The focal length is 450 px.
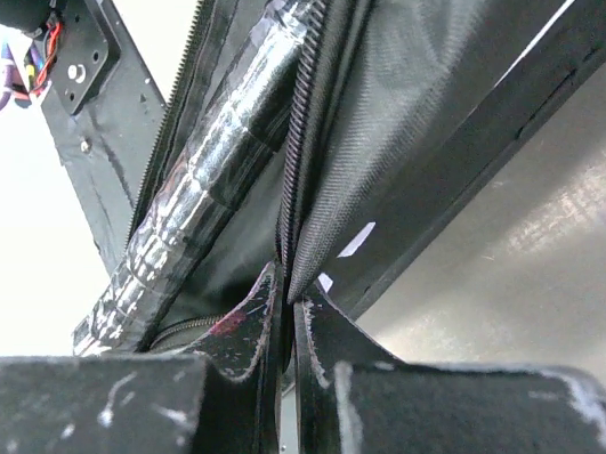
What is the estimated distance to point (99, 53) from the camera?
30.7 centimetres

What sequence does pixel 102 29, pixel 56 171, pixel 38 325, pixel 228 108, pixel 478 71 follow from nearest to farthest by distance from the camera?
pixel 478 71 < pixel 228 108 < pixel 102 29 < pixel 56 171 < pixel 38 325

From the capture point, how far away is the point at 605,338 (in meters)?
0.16

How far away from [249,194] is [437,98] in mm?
68

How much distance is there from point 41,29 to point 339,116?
0.34 metres

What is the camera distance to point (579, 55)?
0.466ft

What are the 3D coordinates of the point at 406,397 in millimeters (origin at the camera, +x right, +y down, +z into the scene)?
(8, 12, 33)

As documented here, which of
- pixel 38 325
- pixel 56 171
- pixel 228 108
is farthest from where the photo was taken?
pixel 38 325

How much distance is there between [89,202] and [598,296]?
31.7 centimetres

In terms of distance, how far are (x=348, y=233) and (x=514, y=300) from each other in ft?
0.31

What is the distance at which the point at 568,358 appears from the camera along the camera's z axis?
163mm

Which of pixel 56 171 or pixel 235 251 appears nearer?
pixel 235 251

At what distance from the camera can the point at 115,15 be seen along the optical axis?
0.31m

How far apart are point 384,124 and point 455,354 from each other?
5.00 inches

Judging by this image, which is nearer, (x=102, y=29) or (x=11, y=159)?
(x=102, y=29)

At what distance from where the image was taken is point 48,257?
377 millimetres

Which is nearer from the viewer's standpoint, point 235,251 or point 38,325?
point 235,251

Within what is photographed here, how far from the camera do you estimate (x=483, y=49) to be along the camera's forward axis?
0.09 meters

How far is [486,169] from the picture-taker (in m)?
0.16

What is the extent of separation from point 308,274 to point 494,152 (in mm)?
88

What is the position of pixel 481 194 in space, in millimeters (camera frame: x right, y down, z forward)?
(71, -13, 177)

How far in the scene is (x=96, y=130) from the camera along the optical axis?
323 mm

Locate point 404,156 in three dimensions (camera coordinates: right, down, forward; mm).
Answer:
(22, -16, 98)
